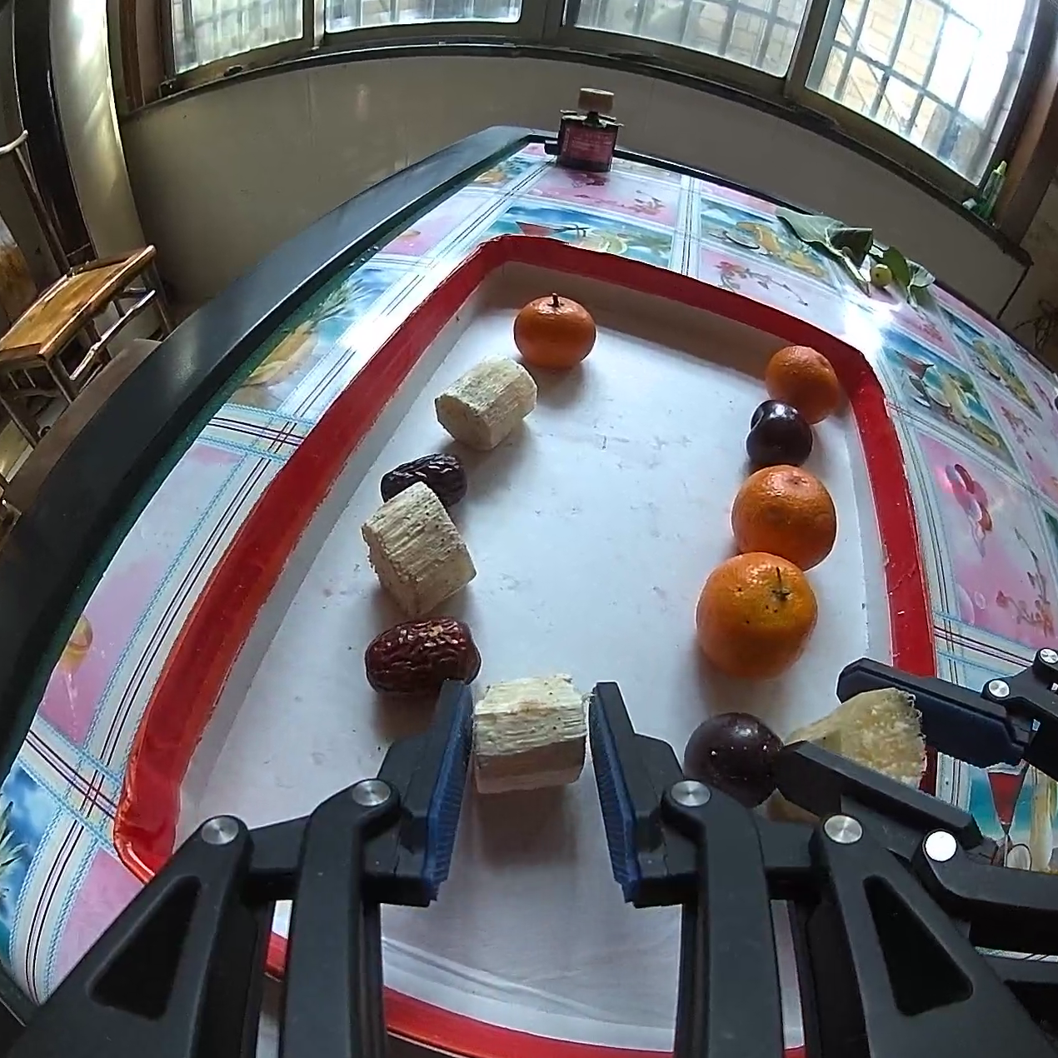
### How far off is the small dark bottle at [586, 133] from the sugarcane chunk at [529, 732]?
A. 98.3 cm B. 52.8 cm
B.

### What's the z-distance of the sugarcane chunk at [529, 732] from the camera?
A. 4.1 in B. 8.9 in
A.

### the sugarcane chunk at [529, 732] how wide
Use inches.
1.0 in

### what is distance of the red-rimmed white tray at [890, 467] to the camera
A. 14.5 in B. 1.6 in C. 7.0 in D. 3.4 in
C.

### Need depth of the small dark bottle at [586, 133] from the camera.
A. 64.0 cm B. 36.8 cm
B.

